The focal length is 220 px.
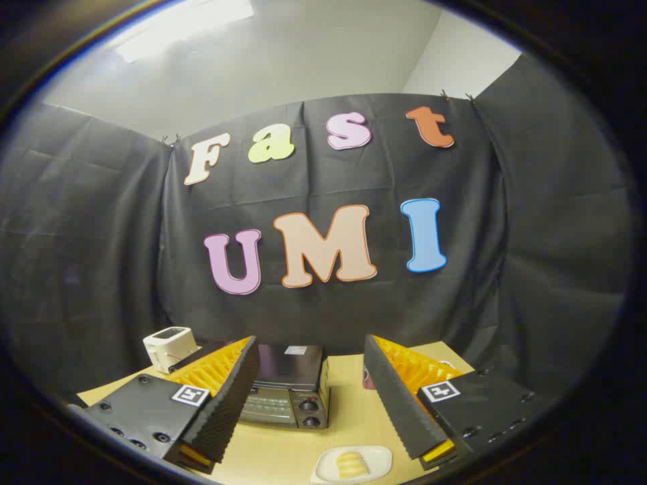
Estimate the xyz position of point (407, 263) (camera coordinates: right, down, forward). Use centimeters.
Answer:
(31.1, 8.8, 77.3)

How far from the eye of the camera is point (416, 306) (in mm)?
757

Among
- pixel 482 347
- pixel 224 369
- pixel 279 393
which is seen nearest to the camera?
pixel 224 369

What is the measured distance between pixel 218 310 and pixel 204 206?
0.56 meters

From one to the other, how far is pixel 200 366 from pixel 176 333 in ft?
2.68

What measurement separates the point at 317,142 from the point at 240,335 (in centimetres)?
101.8

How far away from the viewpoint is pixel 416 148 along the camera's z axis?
794mm

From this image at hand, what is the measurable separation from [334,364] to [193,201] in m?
1.04

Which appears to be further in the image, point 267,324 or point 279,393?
point 267,324

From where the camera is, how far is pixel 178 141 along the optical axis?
101.5 centimetres

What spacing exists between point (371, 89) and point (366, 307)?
121.1 centimetres

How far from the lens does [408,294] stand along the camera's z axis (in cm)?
76.4

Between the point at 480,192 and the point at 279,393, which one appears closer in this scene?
the point at 279,393

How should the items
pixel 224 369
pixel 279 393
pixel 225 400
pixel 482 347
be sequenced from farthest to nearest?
pixel 482 347
pixel 279 393
pixel 224 369
pixel 225 400

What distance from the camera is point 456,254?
0.74m

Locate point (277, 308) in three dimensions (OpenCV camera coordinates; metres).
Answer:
(-0.182, 0.300, 0.822)

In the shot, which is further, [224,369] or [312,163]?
[312,163]

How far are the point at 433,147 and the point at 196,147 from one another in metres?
1.21

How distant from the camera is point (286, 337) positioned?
0.81m

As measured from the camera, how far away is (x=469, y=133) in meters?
0.76

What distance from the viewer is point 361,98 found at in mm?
852

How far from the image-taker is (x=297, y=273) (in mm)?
818

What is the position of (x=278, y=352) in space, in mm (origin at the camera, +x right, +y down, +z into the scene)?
(-111, 310, 472)
